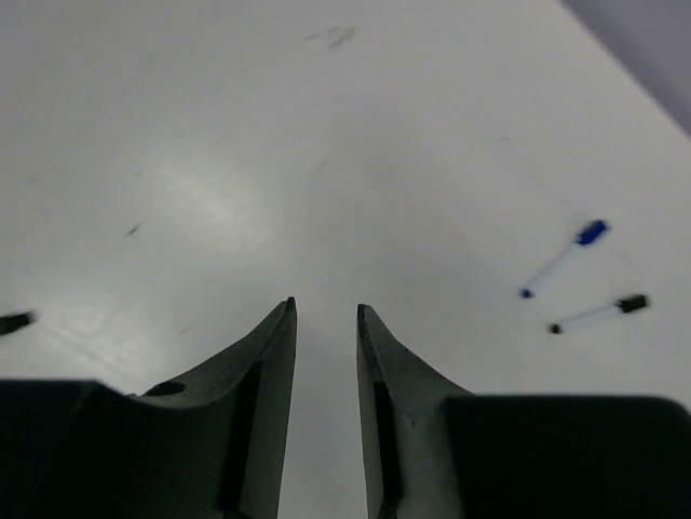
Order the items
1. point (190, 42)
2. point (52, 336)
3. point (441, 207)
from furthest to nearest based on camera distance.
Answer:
point (441, 207) > point (190, 42) > point (52, 336)

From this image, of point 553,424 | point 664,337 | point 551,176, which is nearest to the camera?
point 553,424

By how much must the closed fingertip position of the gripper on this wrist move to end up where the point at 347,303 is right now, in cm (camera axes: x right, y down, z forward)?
(0.8, 1.4, 18.4)

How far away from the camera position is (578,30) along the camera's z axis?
1.283 ft

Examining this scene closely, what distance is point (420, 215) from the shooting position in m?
0.349

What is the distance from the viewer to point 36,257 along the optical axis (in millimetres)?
280

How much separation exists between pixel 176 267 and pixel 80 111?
0.124 metres

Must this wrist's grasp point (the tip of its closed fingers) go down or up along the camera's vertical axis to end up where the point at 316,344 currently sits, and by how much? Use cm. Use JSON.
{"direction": "down", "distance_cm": 4.6}

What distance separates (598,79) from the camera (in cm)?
39.5

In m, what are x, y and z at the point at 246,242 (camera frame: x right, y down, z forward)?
(-0.072, -0.015, 0.314)

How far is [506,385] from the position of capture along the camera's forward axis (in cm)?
36.8

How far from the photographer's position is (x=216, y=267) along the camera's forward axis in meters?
0.309

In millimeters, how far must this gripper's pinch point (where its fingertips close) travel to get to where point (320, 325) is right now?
182

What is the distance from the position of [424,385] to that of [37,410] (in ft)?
0.205

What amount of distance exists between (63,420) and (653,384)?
1.667 ft

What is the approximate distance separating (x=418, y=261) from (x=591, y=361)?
0.651 feet

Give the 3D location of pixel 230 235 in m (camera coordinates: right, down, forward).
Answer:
(-0.084, -0.020, 0.312)

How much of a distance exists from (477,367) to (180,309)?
24.6 cm

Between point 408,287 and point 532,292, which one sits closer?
point 408,287

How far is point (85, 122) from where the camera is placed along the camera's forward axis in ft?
0.945

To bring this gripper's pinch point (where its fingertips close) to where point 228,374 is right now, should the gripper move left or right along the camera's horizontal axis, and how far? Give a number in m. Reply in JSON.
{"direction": "left", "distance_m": 0.018}

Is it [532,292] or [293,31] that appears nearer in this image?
[293,31]

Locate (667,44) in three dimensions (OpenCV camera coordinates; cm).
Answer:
(28.6, -19.2, 36.9)

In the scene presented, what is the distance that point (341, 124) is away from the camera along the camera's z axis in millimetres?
333

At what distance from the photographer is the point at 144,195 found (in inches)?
11.69

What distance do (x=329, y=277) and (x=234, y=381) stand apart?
0.811 feet

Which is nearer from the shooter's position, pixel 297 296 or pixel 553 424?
pixel 553 424
